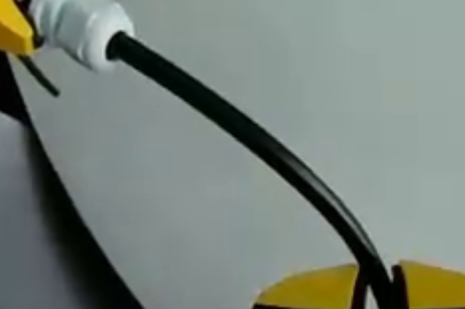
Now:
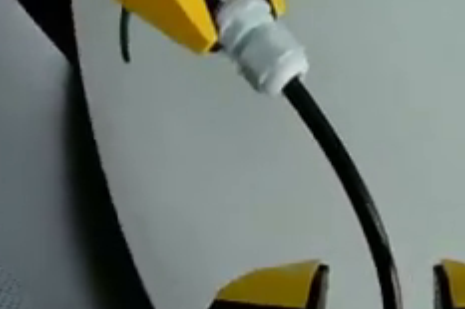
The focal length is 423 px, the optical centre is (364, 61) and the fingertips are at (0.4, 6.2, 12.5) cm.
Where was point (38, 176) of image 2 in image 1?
[24, 242]
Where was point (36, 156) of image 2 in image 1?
[17, 224]
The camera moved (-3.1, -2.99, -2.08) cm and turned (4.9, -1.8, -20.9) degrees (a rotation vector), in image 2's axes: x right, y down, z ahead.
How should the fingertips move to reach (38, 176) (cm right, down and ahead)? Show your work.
Match in image 1: (24, 242)
Lens distortion: too large to triangulate
Depth ≈ 21.4 cm
Right of the camera ≈ -21.9 cm
Down from the camera ≈ 7.7 cm
From the fingertips = (right, down, depth) - fingertips = (-21.9, 7.7, 21.4) - (0.4, 6.2, 12.5) = (-22.3, 1.5, 8.9) cm
Between the fingers? no
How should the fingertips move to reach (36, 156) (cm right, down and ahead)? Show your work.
Match in image 1: (17, 224)
Lens distortion: too large to triangulate
Depth ≈ 22.2 cm
Right of the camera ≈ -22.6 cm
Down from the camera ≈ 6.5 cm
From the fingertips = (right, down, depth) - fingertips = (-22.6, 6.5, 22.2) - (0.4, 6.2, 12.5) = (-23.0, 0.3, 9.7) cm
Between the fingers? no
